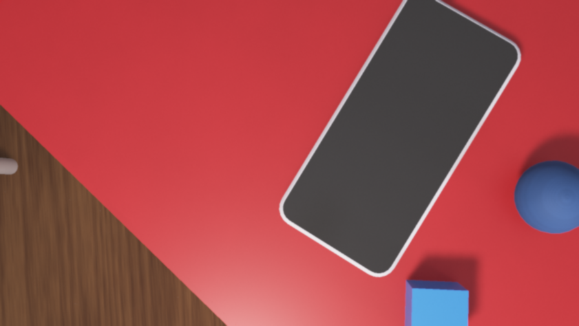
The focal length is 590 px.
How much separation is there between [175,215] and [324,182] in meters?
0.093

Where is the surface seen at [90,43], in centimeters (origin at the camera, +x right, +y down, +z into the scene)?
(-12.4, -7.4, 36.7)

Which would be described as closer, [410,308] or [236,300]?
[410,308]

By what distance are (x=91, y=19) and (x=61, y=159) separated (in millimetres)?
89

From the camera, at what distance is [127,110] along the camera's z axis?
0.363 meters

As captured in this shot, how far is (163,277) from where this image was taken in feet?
3.344

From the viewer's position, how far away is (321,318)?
0.349 metres

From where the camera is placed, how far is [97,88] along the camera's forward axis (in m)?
0.366

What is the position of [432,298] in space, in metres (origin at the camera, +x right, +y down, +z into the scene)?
(0.077, 0.072, 0.315)

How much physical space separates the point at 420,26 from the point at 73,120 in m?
0.219

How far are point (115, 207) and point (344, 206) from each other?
14.0 centimetres

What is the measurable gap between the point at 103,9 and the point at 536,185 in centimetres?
27.5

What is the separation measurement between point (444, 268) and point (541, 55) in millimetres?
137

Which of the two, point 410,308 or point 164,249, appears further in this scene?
point 164,249

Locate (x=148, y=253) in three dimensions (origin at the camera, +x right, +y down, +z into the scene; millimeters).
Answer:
(-246, 157, 1023)

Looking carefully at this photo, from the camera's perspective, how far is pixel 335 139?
0.344m

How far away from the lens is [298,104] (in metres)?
0.355

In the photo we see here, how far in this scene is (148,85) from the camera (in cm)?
36.3

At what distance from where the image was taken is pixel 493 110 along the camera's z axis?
1.134ft

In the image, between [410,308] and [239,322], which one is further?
[239,322]

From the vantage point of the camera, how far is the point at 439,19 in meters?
0.342
